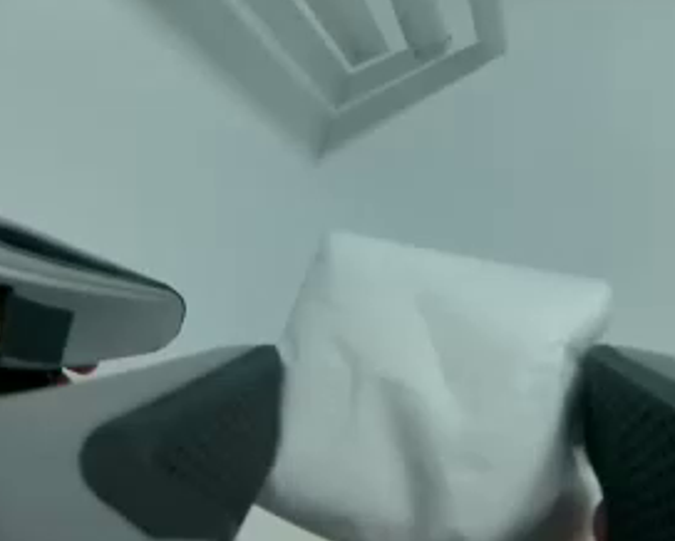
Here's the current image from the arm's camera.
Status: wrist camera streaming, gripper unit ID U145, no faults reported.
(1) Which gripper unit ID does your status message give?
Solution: U145
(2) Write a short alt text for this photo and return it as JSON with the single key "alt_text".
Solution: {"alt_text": "A soft white packet held between two dark-tipped gripper fingers above a pale surface"}
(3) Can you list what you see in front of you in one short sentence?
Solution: I see a soft white packet, gripper fingers with dark tips, a rounded grey object at the left, and a pale slotted structure at the top.
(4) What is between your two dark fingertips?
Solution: A soft white packet
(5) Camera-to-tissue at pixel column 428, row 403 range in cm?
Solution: 8.7cm
